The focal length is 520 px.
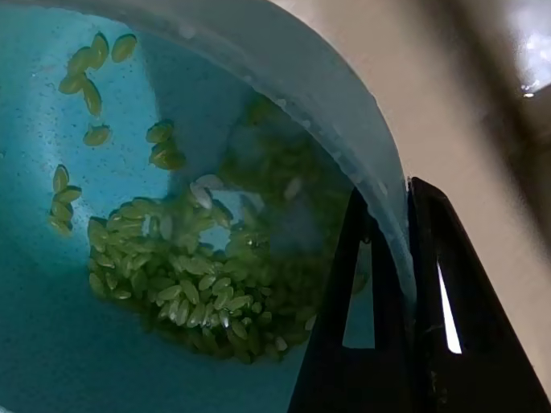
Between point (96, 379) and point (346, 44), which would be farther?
point (346, 44)

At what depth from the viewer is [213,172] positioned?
0.516ft

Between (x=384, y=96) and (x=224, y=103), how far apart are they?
0.195 m

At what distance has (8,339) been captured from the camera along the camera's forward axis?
16.0 centimetres

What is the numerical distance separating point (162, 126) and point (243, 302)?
0.190ft

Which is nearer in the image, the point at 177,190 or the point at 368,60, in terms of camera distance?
the point at 177,190

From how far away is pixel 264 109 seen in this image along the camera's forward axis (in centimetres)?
14.3

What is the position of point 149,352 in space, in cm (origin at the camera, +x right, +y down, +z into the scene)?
(-4.0, 4.7, 17.2)

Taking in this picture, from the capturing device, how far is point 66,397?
160 millimetres

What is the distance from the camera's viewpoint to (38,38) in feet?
0.431

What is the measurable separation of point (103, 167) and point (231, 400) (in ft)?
0.264

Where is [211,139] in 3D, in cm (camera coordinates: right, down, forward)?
(-1.8, -1.9, 15.3)

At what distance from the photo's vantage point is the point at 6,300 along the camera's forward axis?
0.530ft

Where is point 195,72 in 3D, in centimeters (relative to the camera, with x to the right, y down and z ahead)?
(-2.1, -3.6, 14.3)

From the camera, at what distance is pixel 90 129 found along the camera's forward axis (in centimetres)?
15.7

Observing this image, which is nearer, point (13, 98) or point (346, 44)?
point (13, 98)

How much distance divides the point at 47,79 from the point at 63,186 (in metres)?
0.033

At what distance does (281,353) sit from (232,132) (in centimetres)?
7.1

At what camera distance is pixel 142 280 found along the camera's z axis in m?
0.171

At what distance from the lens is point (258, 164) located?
0.495 ft
